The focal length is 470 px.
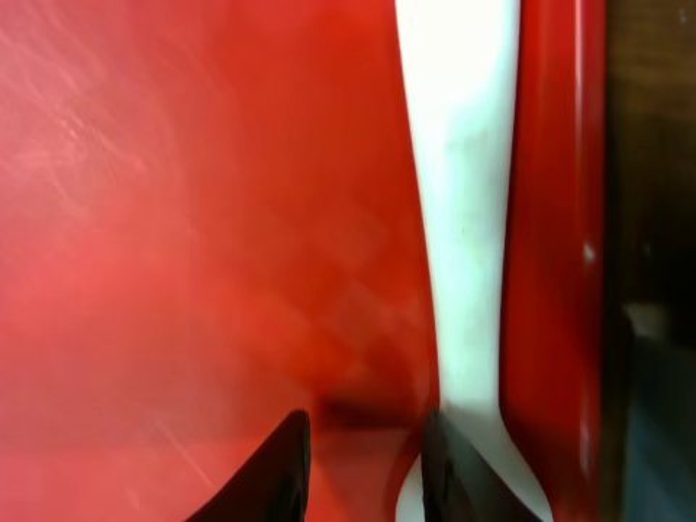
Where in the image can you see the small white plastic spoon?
[466, 216]

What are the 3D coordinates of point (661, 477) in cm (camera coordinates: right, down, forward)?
(6.5, 4.5, 9.3)

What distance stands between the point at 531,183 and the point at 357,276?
0.038 m

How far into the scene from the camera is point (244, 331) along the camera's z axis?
0.319ft

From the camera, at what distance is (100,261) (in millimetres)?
94

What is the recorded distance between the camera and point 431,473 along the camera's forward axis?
8.1 cm

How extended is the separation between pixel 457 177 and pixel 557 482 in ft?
0.206

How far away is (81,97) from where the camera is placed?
8.9 centimetres

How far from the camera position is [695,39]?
0.298 ft

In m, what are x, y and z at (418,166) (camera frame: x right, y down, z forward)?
(0.014, -0.018, 0.089)

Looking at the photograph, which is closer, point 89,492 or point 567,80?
point 567,80

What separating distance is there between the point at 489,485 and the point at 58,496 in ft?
0.303

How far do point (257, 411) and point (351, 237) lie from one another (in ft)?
0.138

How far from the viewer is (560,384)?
8.8 centimetres

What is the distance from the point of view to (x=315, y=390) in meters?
0.100

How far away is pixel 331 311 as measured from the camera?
97mm
